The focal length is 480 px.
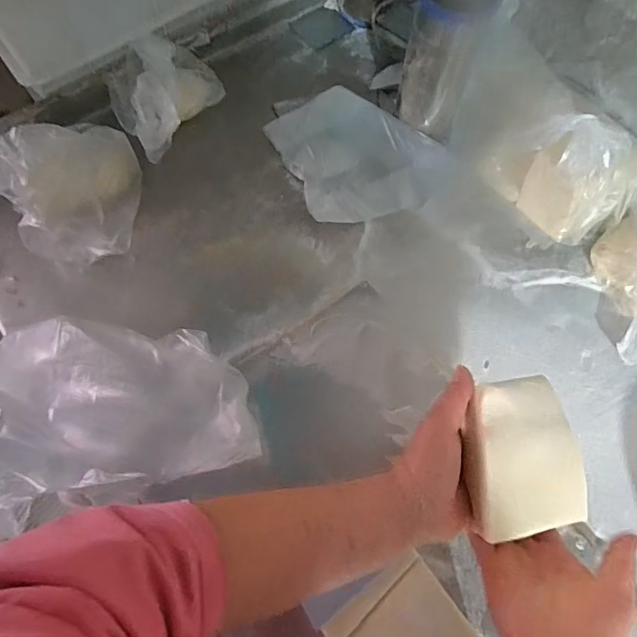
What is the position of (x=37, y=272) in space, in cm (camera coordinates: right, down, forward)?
(-35.8, -5.8, 60.7)

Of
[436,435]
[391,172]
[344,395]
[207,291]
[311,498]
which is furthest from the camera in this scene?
[391,172]

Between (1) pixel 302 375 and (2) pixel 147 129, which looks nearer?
(1) pixel 302 375

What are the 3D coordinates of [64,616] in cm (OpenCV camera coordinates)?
(-11.2, 13.1, 21.0)

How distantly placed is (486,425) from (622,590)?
0.15 meters

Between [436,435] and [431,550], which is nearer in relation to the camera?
[436,435]

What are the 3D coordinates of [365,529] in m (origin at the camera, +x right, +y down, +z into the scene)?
(0.033, 0.145, 0.328)

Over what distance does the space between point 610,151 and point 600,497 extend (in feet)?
1.28

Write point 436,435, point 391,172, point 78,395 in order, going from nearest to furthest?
point 436,435 → point 78,395 → point 391,172

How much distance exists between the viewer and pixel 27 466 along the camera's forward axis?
0.46 m

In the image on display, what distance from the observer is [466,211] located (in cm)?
63.9

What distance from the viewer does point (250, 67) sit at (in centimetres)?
72.8

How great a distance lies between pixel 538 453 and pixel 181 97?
645mm

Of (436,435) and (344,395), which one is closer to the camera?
(436,435)

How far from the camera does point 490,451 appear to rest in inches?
13.59

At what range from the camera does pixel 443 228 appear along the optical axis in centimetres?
64.0

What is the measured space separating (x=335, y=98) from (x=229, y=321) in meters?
0.37

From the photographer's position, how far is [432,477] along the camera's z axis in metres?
0.35

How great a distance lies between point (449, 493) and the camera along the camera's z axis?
0.35 meters

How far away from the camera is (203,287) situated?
0.60 m

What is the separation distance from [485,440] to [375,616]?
0.639 feet

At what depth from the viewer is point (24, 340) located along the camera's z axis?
1.558ft

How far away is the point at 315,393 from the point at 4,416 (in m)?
0.31
